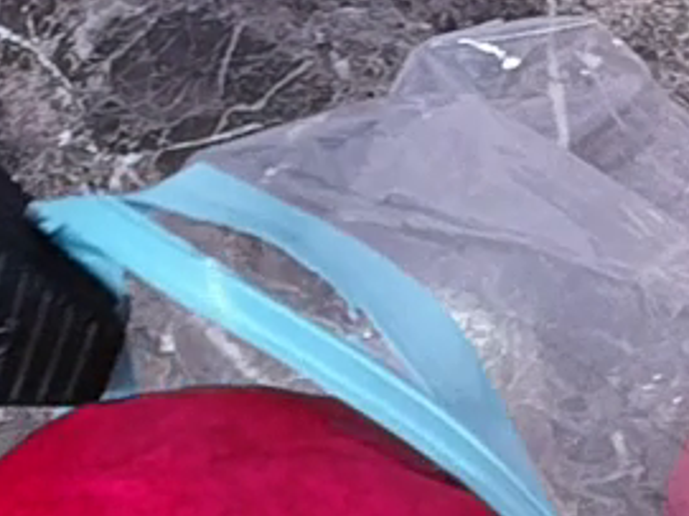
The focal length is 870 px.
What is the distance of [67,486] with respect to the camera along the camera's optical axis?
7.3 cm

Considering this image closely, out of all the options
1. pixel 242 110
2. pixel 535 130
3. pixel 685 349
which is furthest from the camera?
pixel 242 110

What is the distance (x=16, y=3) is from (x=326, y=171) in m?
0.235

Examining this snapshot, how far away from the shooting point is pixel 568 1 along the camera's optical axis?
32.5cm

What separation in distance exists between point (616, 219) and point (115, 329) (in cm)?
20.8

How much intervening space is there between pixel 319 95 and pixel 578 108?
103 millimetres

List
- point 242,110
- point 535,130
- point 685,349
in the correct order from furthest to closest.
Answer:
1. point 242,110
2. point 535,130
3. point 685,349

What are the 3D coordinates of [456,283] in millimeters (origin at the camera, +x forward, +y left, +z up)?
(288, -37, -8)

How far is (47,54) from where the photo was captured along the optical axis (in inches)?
16.20

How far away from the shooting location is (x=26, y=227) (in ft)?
0.344

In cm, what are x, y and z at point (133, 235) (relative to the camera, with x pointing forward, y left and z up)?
(10.6, 2.6, 0.3)

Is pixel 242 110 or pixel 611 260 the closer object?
pixel 611 260

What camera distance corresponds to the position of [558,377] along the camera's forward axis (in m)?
0.263

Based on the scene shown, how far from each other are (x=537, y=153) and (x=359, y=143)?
0.067m

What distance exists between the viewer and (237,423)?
0.081m

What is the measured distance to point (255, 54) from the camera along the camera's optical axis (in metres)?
0.364

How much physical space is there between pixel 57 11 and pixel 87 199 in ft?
1.176

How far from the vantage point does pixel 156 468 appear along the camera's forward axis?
0.074 meters

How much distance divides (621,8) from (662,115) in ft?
0.167

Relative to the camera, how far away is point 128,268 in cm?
10.7

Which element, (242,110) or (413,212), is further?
(242,110)

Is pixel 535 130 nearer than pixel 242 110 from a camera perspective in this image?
Yes

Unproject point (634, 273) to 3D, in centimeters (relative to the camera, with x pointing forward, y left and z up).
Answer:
(26.8, -9.2, -0.4)
